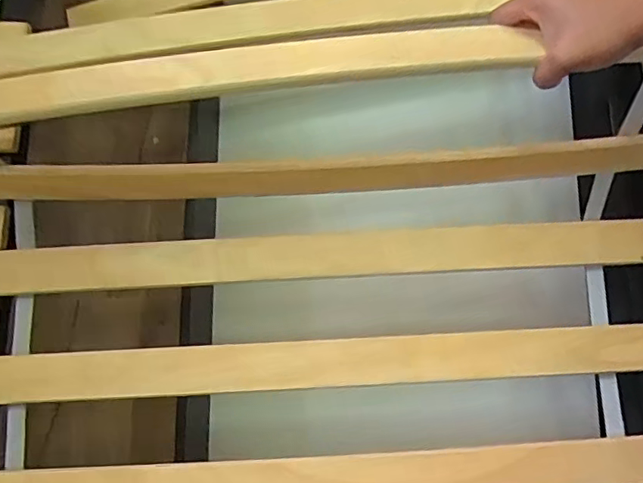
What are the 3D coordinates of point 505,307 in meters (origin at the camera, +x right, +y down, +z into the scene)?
(0.287, 0.103, 0.842)

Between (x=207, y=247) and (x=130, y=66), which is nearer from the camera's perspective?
(x=130, y=66)

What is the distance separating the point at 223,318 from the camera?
0.85 metres

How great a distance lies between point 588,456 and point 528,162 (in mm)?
309

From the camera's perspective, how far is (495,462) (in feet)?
1.79

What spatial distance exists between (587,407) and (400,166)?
481 mm

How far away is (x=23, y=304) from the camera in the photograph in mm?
593

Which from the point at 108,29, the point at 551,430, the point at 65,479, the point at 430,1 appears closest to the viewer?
the point at 65,479

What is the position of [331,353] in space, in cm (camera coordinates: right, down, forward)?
(1.1, 11.8, 56.7)

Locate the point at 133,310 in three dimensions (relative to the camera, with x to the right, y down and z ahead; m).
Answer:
(-0.293, 0.108, 0.841)

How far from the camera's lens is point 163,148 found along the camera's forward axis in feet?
2.89

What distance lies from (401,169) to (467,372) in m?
0.23

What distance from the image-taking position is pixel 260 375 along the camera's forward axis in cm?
55.6

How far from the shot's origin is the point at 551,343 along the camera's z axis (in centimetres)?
57.9

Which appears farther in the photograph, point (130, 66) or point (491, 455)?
point (491, 455)

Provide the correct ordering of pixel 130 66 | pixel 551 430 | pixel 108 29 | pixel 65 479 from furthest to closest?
pixel 551 430, pixel 108 29, pixel 65 479, pixel 130 66

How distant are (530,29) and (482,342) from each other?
30.7 centimetres

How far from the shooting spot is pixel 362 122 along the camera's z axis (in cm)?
89.7

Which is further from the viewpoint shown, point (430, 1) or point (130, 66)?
point (430, 1)

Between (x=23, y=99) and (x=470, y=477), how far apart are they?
54.2 centimetres

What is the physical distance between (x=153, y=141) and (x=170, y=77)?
1.373 ft

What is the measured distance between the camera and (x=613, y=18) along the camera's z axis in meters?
0.43

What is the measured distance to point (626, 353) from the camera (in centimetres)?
58.5
